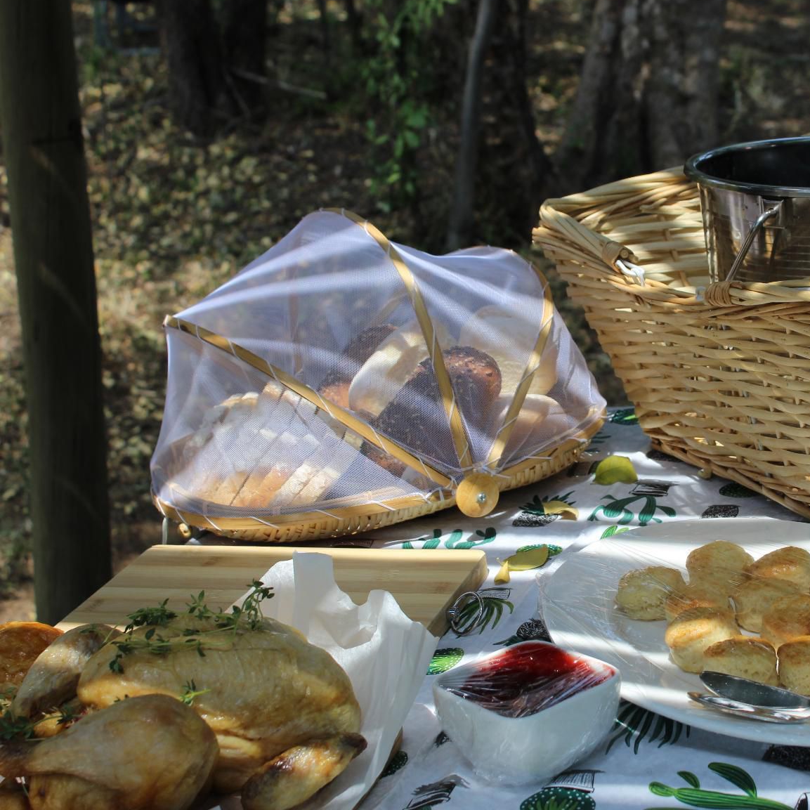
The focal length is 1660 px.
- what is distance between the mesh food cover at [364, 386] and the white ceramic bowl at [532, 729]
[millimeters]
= 391
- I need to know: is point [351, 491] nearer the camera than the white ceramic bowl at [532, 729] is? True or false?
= false
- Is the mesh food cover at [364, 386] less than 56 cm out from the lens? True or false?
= false
